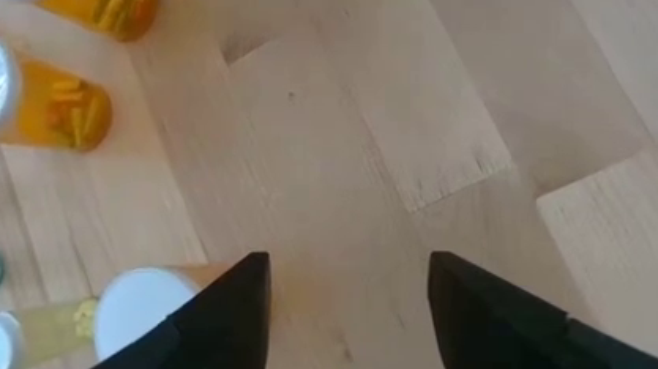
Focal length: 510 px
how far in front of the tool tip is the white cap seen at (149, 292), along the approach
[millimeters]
52 millimeters
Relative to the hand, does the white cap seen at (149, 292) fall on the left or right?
left
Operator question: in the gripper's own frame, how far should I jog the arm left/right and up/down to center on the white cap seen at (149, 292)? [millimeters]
64 millimeters left, 35 millimeters down
